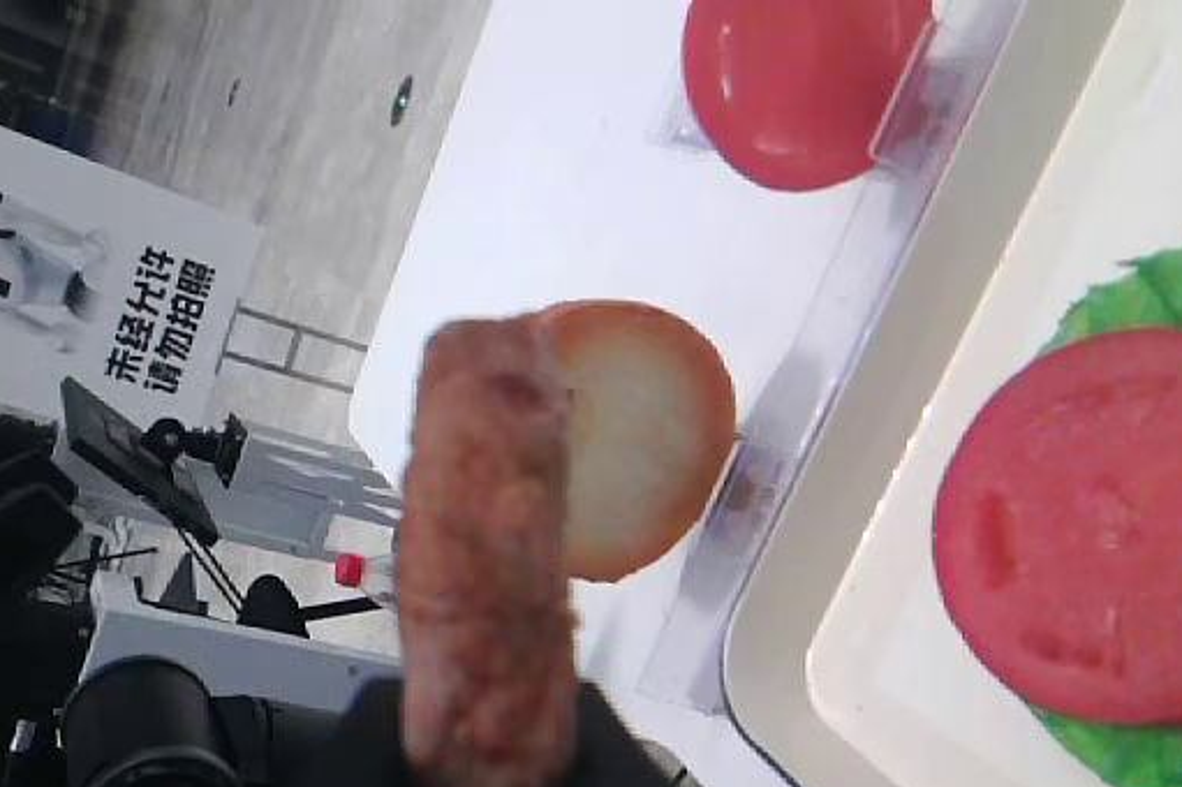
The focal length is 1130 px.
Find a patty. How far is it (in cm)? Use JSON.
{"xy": [486, 582], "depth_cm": 9.4}
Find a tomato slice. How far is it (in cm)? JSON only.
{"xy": [1088, 521], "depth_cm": 23.4}
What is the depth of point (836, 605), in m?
0.333
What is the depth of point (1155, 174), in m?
0.275
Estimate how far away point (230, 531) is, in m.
1.367
